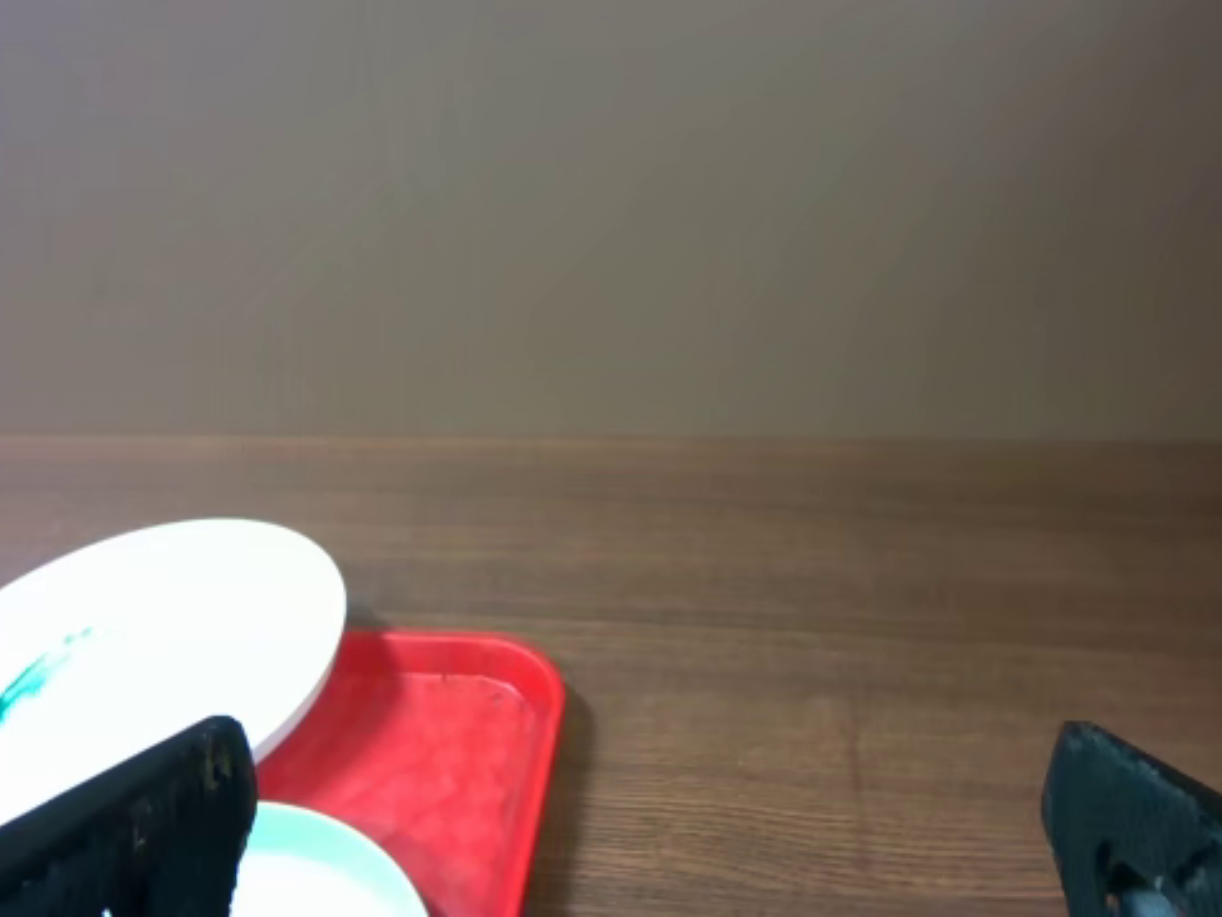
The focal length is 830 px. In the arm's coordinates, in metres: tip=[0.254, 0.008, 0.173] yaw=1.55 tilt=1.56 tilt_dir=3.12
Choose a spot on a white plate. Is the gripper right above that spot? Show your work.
White plate: pixel (98, 676)
Where the gripper would land: below the picture
Error right in the picture ≈ -0.257 m
Error up in the picture ≈ 0.224 m
Picture right, in the arm's axes = (cos(yaw), sin(yaw)) = (cos(1.55), sin(1.55)) = (0.021, 1.000)
Picture up, in the arm's axes = (-sin(yaw), cos(yaw)) = (-1.000, 0.021)
Move = error right × picture right + error up × picture up = -0.257 × (0.021, 1.000) + 0.224 × (-1.000, 0.021) = (-0.229, -0.252) m
Target = tip + move = (0.254, 0.008) + (-0.229, -0.252) = (0.025, -0.244) m
Distance to move = √((-0.229)² + (-0.252)²) = 0.341 m
Lined up (within 0.02 m)? 0.341 ≥ 0.02, so no
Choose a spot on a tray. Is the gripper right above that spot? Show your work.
Tray: pixel (454, 739)
Where the gripper would land: below the picture
Error right in the picture ≈ -0.086 m
Error up in the picture ≈ 0.192 m
Picture right, in the arm's axes = (cos(yaw), sin(yaw)) = (cos(1.55), sin(1.55)) = (0.021, 1.000)
Picture up, in the arm's axes = (-sin(yaw), cos(yaw)) = (-1.000, 0.021)
Move = error right × picture right + error up × picture up = -0.086 × (0.021, 1.000) + 0.192 × (-1.000, 0.021) = (-0.194, -0.082) m
Target = tip + move = (0.254, 0.008) + (-0.194, -0.082) = (0.060, -0.074) m
Distance to move = √((-0.194)² + (-0.082)²) = 0.211 m
Lined up (within 0.02 m)? 0.211 ≥ 0.02, so no
